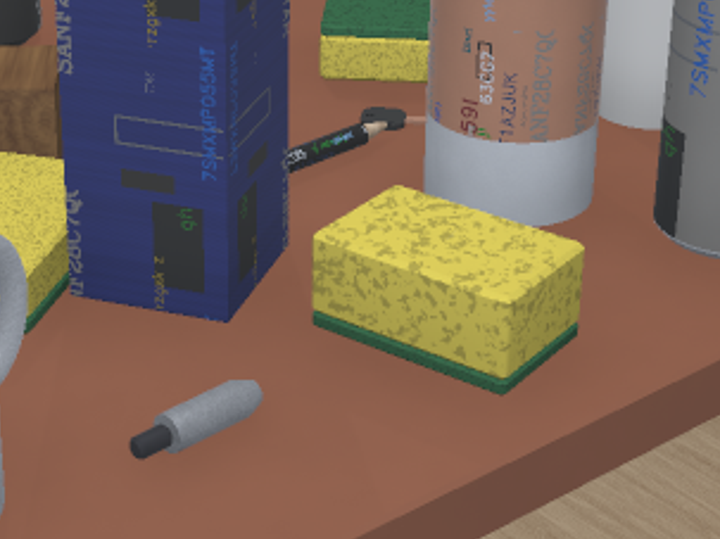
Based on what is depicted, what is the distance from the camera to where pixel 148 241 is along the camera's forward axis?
696 millimetres

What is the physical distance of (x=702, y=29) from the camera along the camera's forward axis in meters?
0.717

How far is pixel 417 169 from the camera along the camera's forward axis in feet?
2.732

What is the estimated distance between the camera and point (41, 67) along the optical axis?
79.6 cm

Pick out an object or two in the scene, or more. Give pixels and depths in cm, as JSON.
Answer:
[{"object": "plug", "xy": [198, 419], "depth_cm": 62.1}, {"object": "box", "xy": [172, 34], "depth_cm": 65.3}]

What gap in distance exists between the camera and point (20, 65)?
798 millimetres

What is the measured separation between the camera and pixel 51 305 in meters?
0.709

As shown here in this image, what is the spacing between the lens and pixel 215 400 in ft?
2.060

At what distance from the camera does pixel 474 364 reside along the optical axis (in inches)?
26.03
